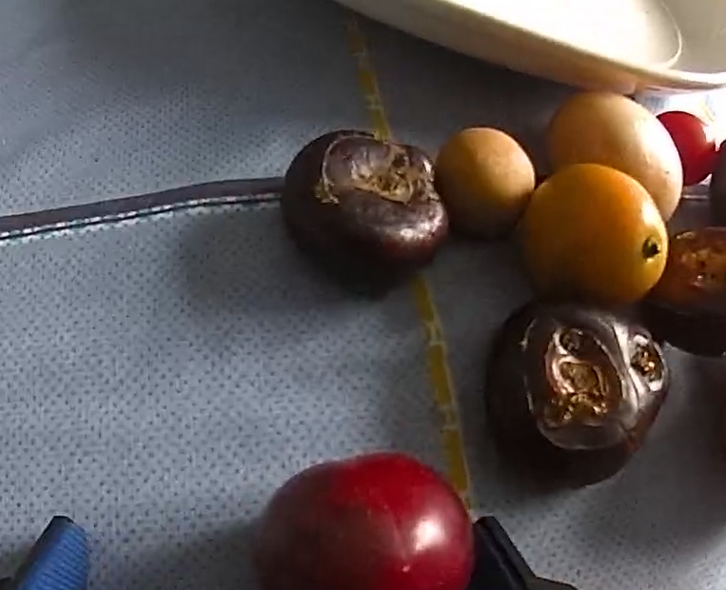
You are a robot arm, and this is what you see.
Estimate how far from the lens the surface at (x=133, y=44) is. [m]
0.180
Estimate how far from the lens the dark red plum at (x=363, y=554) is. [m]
0.083
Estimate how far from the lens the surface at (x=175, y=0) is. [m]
0.195
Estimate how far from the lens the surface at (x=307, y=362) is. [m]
0.133
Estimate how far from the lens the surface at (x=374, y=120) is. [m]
0.175
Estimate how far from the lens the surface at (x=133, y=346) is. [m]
0.128
